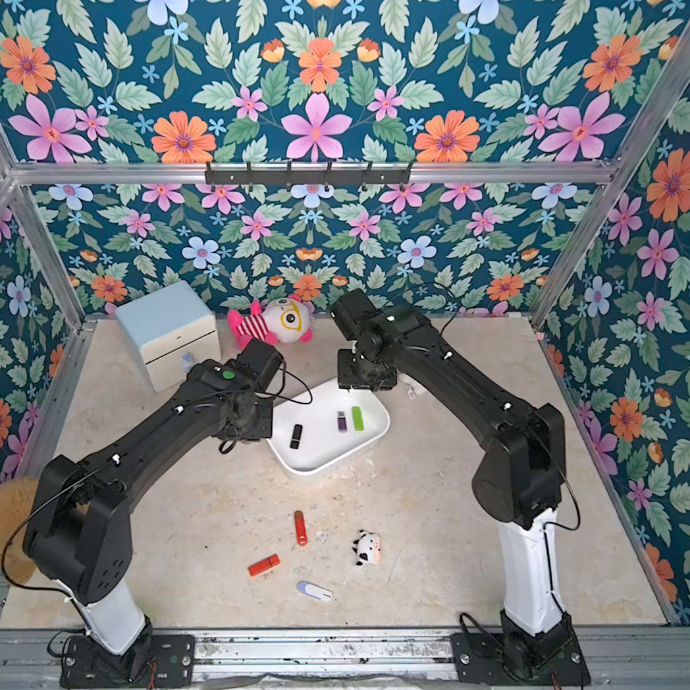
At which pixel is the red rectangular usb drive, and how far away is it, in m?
(271, 561), 0.849 m
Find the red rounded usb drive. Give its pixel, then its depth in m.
(299, 516), 0.901 m
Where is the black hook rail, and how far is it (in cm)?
(214, 177), 94.1 cm
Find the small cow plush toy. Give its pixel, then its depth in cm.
(367, 548), 84.3 cm
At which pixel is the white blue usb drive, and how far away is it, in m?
(307, 588), 0.819 m
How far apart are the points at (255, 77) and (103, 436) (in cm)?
75.4
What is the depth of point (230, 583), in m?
0.84
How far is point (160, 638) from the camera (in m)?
0.77
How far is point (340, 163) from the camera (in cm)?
95.4
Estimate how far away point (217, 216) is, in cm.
105.1
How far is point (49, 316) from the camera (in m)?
1.16
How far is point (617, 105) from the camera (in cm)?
87.3
